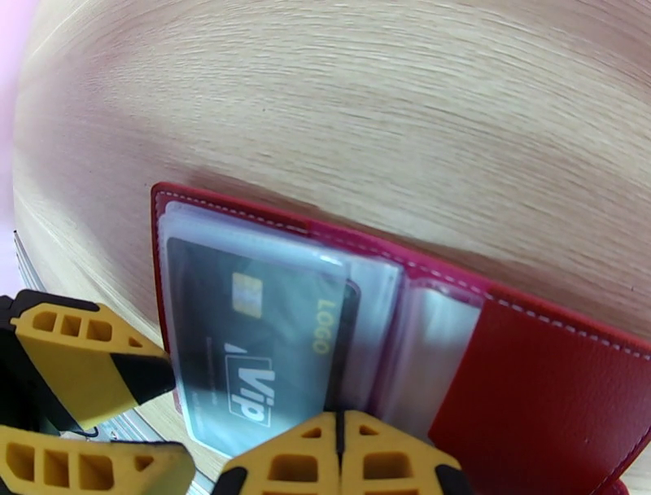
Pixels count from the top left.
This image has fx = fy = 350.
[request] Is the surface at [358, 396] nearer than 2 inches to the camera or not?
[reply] No.
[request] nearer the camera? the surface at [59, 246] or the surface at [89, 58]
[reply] The surface at [89, 58].
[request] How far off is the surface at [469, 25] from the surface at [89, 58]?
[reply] 7.4 inches.
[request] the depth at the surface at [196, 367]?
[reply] 4.0 inches.
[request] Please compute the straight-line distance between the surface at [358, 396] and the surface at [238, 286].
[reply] 1.7 inches.
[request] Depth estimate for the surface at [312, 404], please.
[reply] 3.5 inches.
